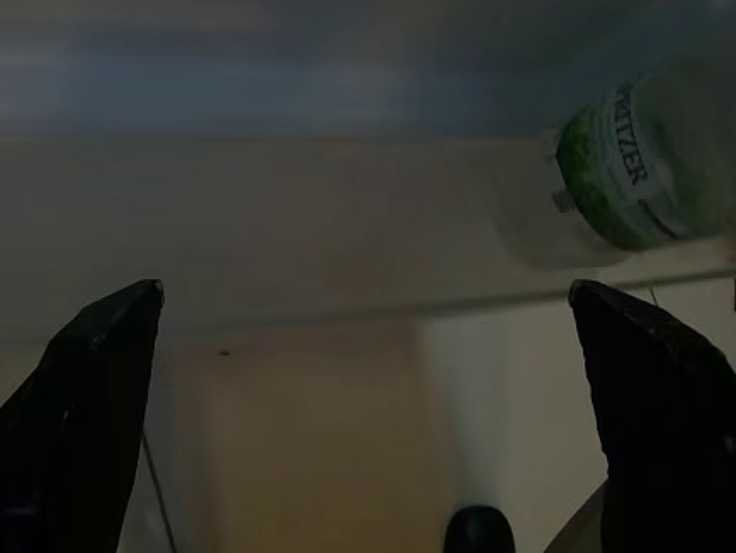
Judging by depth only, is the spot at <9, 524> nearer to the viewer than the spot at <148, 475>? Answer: yep
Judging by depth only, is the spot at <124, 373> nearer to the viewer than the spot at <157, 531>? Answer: yep
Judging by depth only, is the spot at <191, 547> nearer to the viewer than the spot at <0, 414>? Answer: nope
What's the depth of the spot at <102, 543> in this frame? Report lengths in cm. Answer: About 8.2 cm from the camera.
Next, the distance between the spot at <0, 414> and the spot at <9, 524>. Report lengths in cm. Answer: Estimated: 1.7 cm.
